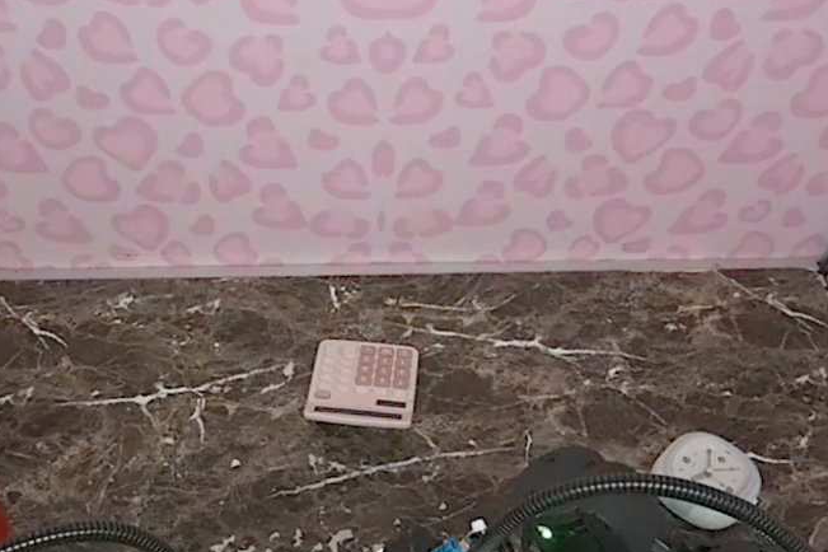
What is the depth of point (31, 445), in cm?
106.5
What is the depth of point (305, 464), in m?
1.047
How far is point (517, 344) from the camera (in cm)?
115.8
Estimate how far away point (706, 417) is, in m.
1.083
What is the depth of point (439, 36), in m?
1.025
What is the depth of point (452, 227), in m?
1.221
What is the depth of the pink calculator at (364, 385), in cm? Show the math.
Edges: (307, 385), (420, 385)
Actual size ≈ 13.0 cm
Apparent size = 420 − 307 = 113 px
Focal length ≈ 950 px
Distance = focal length × actual size ÷ apparent size = 950 × 13.0 ÷ 113 = 109.3 cm
